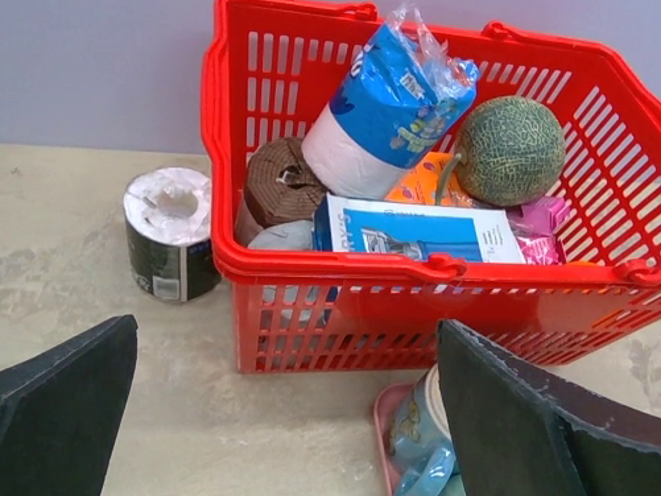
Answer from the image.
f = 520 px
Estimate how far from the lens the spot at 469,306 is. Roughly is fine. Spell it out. Forty-one centimetres
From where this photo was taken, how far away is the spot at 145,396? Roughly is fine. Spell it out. Forty-seven centimetres
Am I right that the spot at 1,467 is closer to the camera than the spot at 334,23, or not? Yes
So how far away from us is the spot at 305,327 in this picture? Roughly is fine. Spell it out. Forty-two centimetres
